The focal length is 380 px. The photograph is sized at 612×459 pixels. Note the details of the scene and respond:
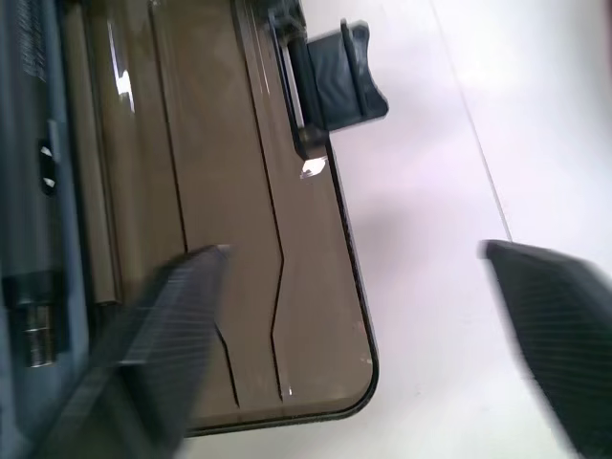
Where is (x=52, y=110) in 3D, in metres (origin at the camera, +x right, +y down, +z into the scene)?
(-0.083, -0.040, 0.124)

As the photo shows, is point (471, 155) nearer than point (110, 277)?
No

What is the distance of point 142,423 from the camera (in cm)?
6.2

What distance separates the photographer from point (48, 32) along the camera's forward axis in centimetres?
13.0

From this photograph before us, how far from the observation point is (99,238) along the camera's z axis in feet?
0.418

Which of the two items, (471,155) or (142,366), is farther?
(471,155)

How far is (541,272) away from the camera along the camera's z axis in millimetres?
77

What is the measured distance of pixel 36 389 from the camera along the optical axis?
4.33 inches

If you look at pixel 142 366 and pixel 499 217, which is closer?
pixel 142 366

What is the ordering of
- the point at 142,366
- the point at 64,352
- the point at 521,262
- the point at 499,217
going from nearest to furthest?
the point at 142,366 < the point at 521,262 < the point at 64,352 < the point at 499,217

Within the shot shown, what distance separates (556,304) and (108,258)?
0.127 m

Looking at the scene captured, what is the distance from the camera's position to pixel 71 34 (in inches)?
5.37

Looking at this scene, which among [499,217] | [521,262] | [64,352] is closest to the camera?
[521,262]

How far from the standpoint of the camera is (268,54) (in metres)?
0.143

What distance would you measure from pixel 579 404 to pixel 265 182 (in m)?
0.107

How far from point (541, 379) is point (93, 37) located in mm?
179

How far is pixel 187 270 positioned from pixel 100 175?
0.255ft

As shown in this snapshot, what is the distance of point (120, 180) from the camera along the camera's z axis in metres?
0.137

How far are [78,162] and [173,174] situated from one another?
0.103 ft

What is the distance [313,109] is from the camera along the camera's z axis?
134 millimetres

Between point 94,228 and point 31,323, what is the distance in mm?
34

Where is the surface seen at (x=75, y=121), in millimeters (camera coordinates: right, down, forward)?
(-80, -38, 132)

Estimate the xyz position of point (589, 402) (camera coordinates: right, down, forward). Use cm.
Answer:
(5.0, 3.0, 6.5)
